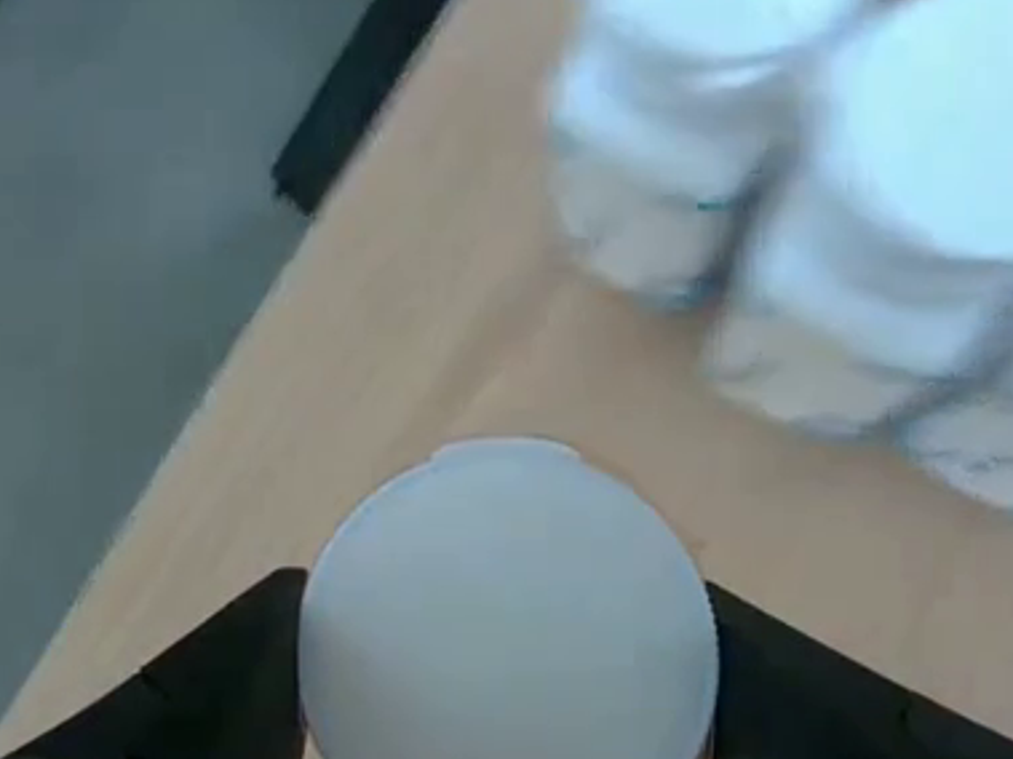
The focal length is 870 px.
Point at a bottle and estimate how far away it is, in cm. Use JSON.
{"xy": [672, 92], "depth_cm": 12.4}
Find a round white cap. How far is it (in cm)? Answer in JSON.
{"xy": [987, 118], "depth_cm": 10.6}
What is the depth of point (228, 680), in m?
0.075
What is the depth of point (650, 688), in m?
0.089
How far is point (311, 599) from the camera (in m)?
0.095
